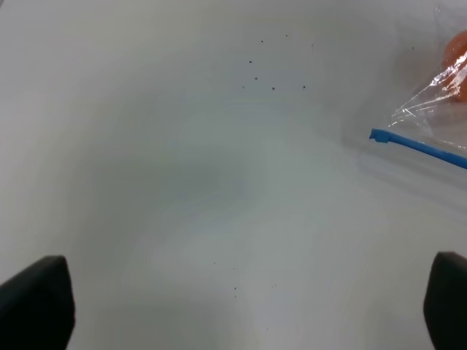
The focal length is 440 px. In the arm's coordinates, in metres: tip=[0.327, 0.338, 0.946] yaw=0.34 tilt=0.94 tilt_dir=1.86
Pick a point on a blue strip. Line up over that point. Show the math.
Blue strip: pixel (380, 135)
Where the gripper would land: below the picture
Offset right in the picture ≈ 0.158 m
Offset up in the picture ≈ 0.228 m
Picture right, in the arm's axes = (cos(yaw), sin(yaw)) = (cos(0.34), sin(0.34)) = (0.943, 0.333)
Picture up, in the arm's axes = (-sin(yaw), cos(yaw)) = (-0.333, 0.943)
Move = offset right × picture right + offset up × picture up = 0.158 × (0.943, 0.333) + 0.228 × (-0.333, 0.943) = (0.073, 0.268) m
Target = tip + move = (0.327, 0.338) + (0.073, 0.268) = (0.400, 0.606) m
Length of the move = √(0.073² + 0.268²) = 0.278 m
Lined up before moving (within 0.02 m)? 0.278 ≥ 0.02, so no
